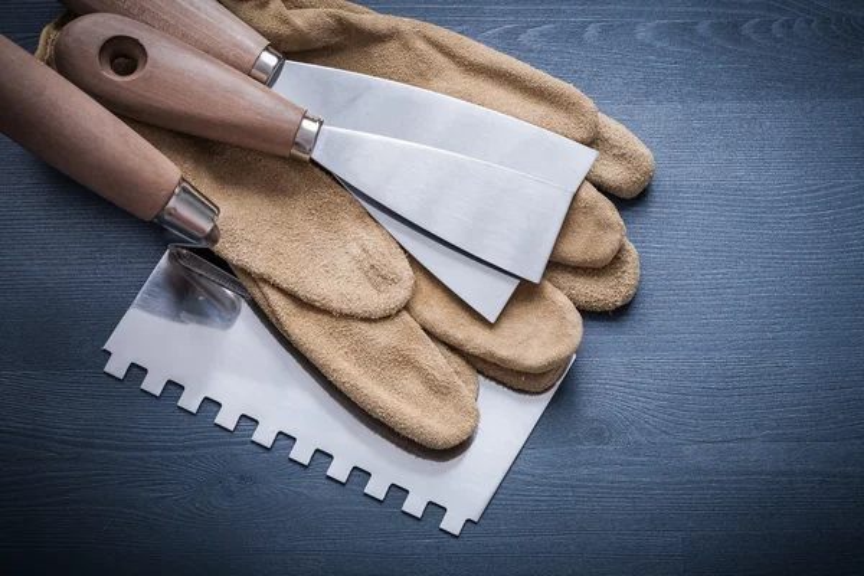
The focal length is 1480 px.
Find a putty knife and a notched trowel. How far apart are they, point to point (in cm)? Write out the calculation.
Putty knife: pixel (293, 131), depth ≈ 57.0 cm
Notched trowel: pixel (300, 395), depth ≈ 59.0 cm
Offset across the image ≈ 10.3 cm
Depth offset = 59.0 - 57.0 = 2.0 cm
Total distance = √(offset across the image² + depth offset²) = √(10.3² + 2.0²) = 10.5 cm
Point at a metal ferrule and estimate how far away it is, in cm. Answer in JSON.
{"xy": [190, 215], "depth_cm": 55.0}
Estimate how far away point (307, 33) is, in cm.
59.0
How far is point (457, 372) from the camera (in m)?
0.586
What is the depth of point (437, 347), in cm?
58.2
